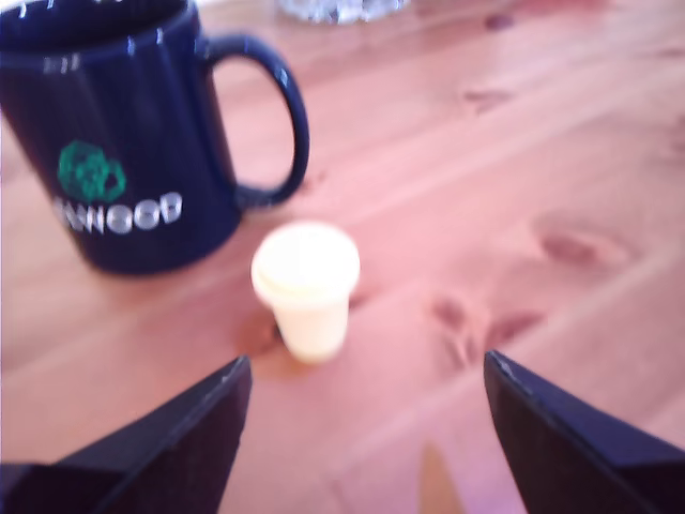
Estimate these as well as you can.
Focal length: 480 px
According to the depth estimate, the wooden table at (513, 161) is 271 mm from the camera.
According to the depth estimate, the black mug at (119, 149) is 175 mm from the camera.
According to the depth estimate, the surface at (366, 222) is 240 mm from the camera.
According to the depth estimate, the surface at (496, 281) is 208 mm from the camera.
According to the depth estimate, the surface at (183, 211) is 203 mm from the camera.
